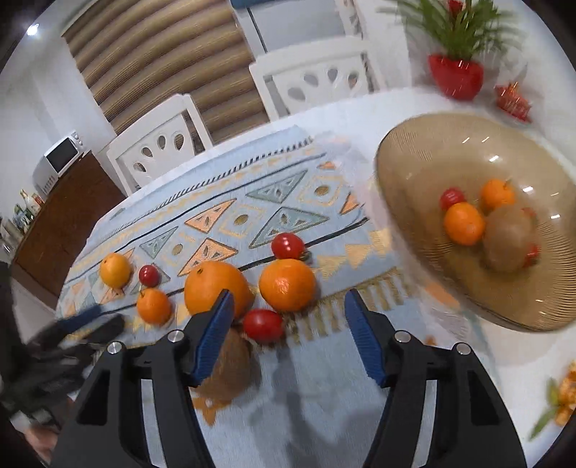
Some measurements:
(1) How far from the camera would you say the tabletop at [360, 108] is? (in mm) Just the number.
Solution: 408
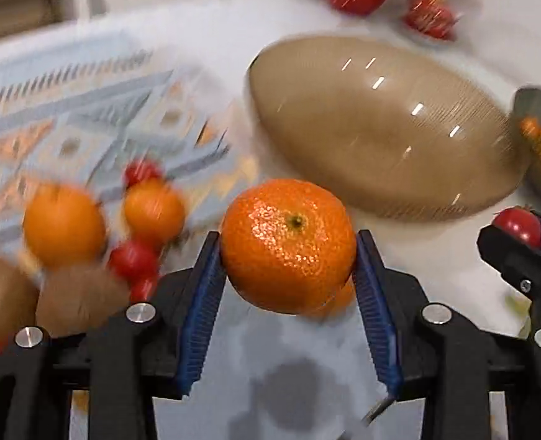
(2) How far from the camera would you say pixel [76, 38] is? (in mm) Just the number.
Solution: 447
